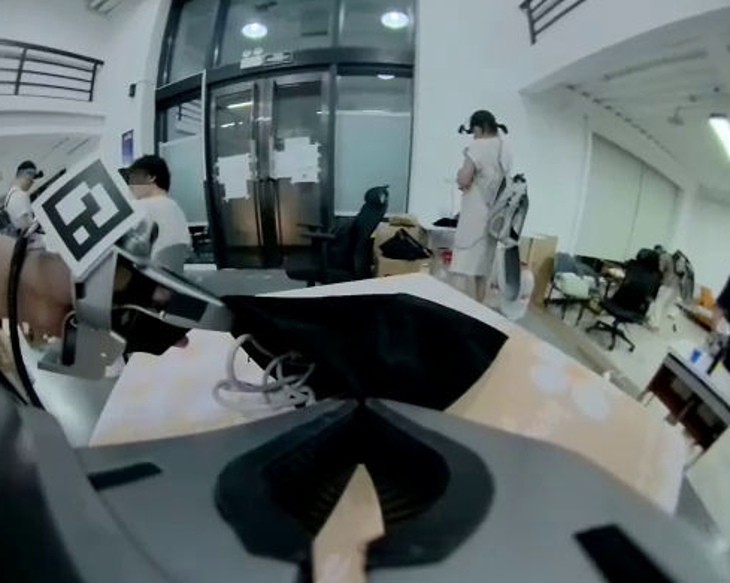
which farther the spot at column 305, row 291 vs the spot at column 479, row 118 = The spot at column 479, row 118
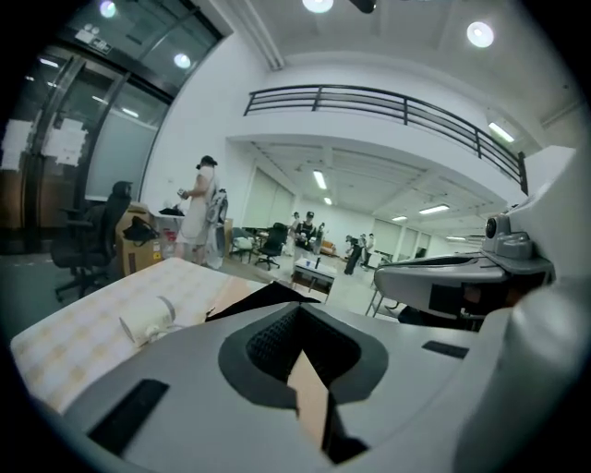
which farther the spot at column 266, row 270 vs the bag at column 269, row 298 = The spot at column 266, row 270
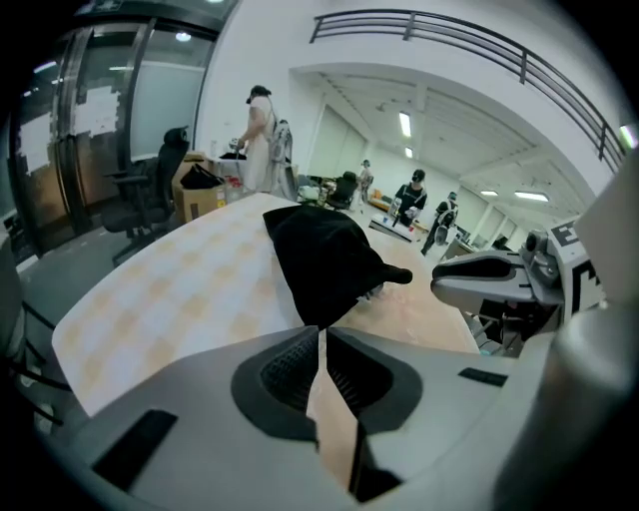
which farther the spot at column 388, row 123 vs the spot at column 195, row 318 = The spot at column 388, row 123
